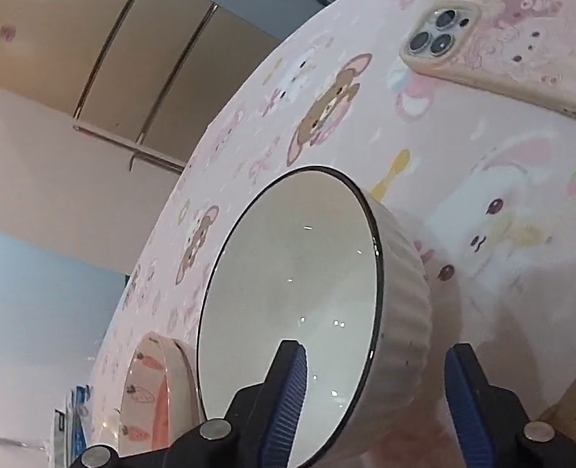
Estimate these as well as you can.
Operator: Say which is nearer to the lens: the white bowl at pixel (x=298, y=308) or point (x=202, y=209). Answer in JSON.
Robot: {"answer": "white bowl at pixel (x=298, y=308)"}
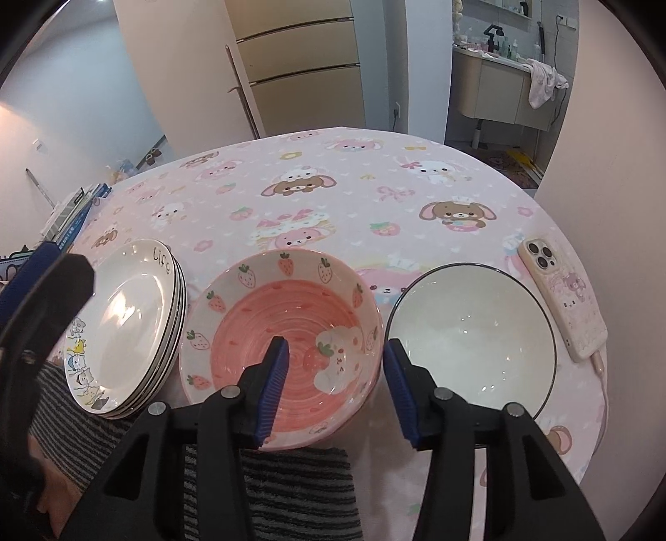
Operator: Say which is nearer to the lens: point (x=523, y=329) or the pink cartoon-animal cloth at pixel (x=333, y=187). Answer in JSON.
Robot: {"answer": "point (x=523, y=329)"}
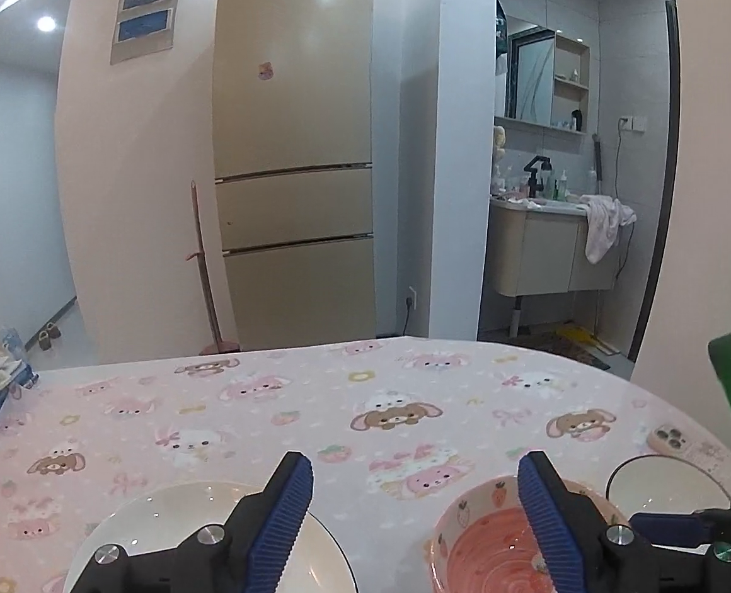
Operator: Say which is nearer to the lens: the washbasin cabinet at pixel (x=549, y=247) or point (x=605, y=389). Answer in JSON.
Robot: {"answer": "point (x=605, y=389)"}
